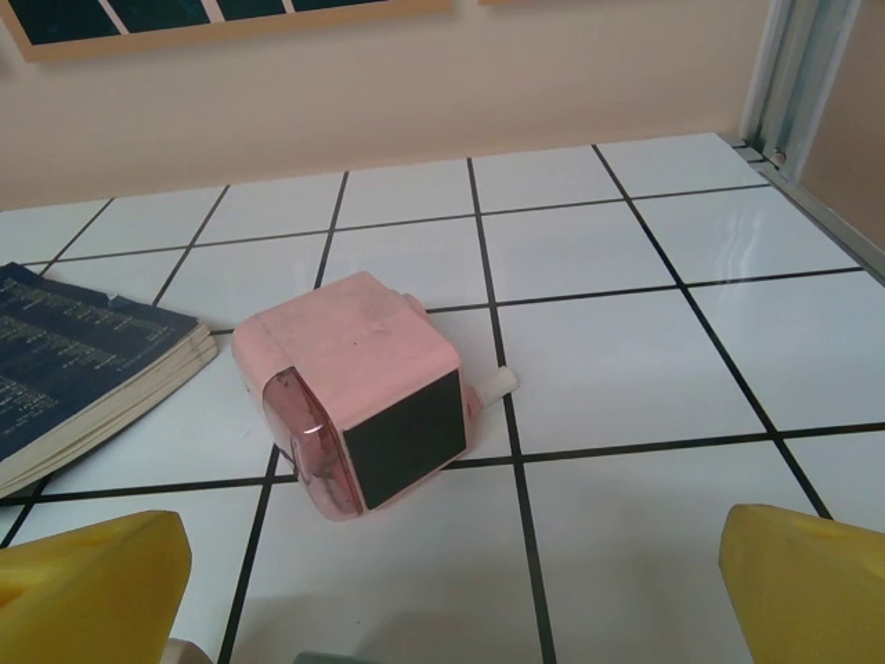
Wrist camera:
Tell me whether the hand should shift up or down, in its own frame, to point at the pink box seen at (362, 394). down
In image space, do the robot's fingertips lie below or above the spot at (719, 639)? above
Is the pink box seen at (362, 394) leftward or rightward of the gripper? left
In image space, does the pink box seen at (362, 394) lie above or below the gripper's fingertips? above
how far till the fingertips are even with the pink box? 7.9 centimeters
